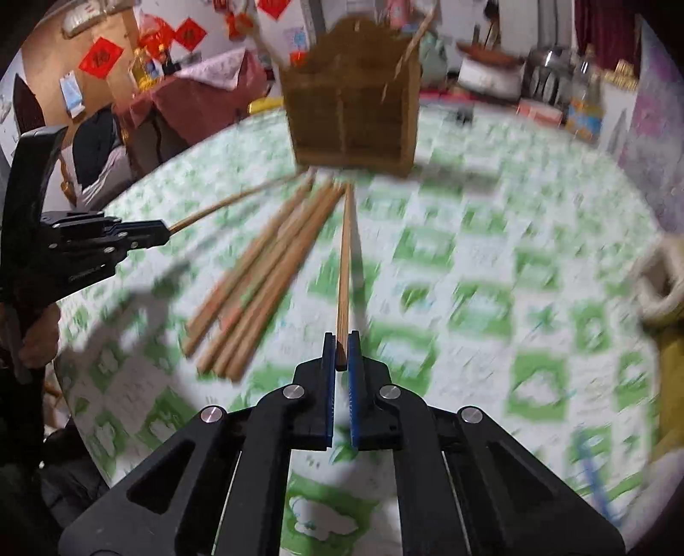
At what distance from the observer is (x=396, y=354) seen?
13.6cm

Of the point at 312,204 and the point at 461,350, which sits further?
the point at 312,204

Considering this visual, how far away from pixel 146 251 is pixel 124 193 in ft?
1.013

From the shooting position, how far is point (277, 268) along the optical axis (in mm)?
190

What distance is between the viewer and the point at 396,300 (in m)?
0.161

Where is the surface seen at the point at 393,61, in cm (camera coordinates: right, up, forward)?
(5.7, 23.7, 22.0)

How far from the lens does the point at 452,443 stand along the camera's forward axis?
5.6cm

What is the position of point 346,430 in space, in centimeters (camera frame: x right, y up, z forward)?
(0.2, -7.5, 11.0)

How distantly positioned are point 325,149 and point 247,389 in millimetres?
261

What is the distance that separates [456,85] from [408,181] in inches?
30.62

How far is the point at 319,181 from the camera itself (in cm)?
27.8

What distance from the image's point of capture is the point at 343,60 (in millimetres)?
202

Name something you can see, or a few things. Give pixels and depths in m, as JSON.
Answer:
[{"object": "slatted wooden utensil holder", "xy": [355, 124], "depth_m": 0.247}]

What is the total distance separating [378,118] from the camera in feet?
0.763

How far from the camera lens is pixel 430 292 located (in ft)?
0.532

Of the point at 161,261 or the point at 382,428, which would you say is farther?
the point at 161,261

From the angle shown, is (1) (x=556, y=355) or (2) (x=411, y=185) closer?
(1) (x=556, y=355)

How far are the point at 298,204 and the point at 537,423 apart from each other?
258 millimetres
